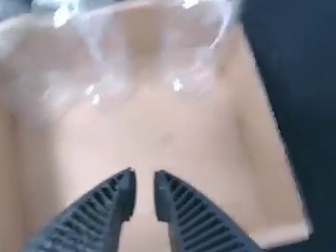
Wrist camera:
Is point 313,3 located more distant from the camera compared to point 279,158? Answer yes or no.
Yes
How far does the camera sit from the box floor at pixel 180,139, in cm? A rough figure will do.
22 centimetres
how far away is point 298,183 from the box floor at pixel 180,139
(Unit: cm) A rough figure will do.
8 centimetres
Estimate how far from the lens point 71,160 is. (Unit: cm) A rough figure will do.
22 centimetres
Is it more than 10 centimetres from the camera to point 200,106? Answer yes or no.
Yes
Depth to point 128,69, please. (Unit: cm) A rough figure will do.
23 centimetres
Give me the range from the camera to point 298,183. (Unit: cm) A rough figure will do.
22 centimetres
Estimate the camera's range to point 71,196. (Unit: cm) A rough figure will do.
21 centimetres
